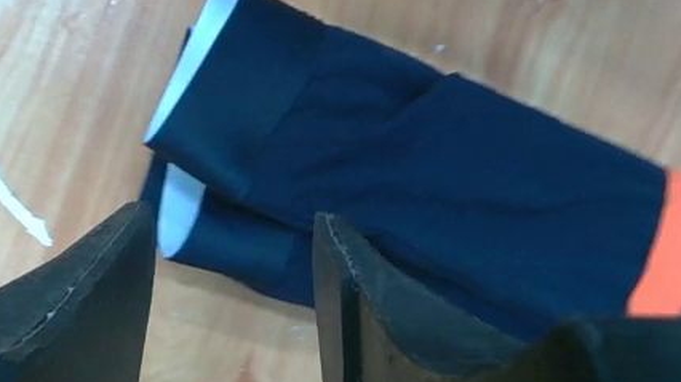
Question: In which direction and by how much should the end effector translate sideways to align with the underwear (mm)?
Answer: right by 102 millimetres

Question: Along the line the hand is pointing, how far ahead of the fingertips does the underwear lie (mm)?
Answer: 46 millimetres

